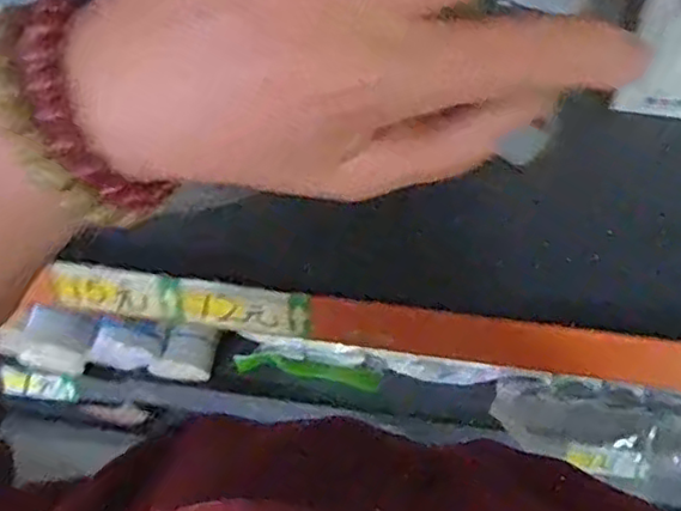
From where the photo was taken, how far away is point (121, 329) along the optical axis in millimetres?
882

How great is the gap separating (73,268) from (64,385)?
0.468m

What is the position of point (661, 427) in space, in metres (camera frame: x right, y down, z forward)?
(0.352, 0.190, 0.796)

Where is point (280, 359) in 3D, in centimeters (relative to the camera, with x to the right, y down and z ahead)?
(-7.0, 12.5, 91.6)

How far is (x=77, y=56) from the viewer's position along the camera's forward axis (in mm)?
206

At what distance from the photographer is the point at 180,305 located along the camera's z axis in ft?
1.856

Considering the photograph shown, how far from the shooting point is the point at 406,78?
0.570 feet

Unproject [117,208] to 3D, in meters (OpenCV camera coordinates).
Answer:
(-0.063, -0.013, 0.225)

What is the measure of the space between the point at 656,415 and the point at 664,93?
1.278 feet

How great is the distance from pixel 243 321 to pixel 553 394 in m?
0.409

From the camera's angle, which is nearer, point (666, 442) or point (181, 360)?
point (666, 442)

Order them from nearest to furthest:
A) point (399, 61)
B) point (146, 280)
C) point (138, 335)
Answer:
point (399, 61) → point (146, 280) → point (138, 335)

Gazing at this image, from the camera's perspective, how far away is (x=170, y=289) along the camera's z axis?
0.560 m

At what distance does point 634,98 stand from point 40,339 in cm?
74.1

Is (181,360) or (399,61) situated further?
(181,360)

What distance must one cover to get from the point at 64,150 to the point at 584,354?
0.401 meters

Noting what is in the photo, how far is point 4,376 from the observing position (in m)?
0.986

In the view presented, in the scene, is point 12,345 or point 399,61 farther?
point 12,345

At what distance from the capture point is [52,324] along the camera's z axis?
94.7cm

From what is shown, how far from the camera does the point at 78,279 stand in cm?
57.4

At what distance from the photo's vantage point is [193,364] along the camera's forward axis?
911 mm

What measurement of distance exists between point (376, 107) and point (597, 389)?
2.291 feet

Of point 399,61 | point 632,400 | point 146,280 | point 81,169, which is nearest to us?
point 399,61
